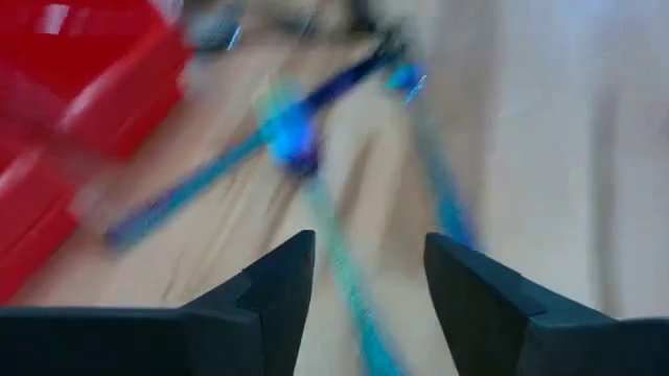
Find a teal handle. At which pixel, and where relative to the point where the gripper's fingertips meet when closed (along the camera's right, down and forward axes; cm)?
(350, 282), offset (-0.4, 2.3, 4.7)

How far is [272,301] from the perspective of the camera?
0.063m

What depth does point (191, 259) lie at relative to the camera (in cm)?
18.3

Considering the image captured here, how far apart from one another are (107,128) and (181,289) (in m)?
0.102

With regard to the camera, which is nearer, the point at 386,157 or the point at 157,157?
the point at 386,157

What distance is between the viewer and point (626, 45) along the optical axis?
0.205 meters

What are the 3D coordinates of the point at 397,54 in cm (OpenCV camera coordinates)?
(4.4, -10.1, 25.0)

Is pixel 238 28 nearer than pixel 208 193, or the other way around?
pixel 208 193

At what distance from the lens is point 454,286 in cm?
8.2

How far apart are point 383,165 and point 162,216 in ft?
0.448

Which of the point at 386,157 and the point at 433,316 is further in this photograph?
the point at 386,157

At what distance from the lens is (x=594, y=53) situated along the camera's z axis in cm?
20.7

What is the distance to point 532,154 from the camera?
0.176 metres

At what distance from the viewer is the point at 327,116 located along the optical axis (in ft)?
0.745

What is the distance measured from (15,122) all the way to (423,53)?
246 millimetres

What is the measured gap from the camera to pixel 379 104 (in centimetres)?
22.3

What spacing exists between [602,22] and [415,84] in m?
0.129

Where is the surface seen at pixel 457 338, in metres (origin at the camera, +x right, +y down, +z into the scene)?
(0.029, 0.036, 0.081)
